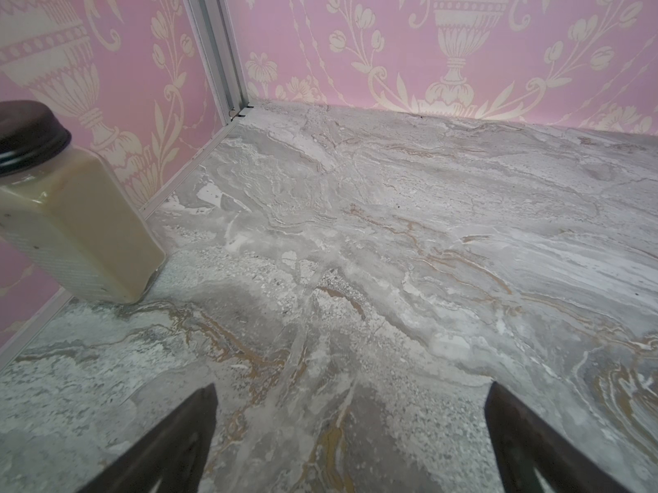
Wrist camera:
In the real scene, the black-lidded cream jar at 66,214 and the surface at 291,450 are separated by 6.0 inches, point to point.
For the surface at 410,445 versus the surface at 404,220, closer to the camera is the surface at 410,445.
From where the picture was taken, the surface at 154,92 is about 12.9 inches away.
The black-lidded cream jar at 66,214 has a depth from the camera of 5.7 inches.
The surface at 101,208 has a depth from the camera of 6.3 inches.
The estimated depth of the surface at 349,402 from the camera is 5.8 inches.
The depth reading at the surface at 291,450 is 5.3 inches.
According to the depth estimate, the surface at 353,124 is 13.7 inches from the camera.
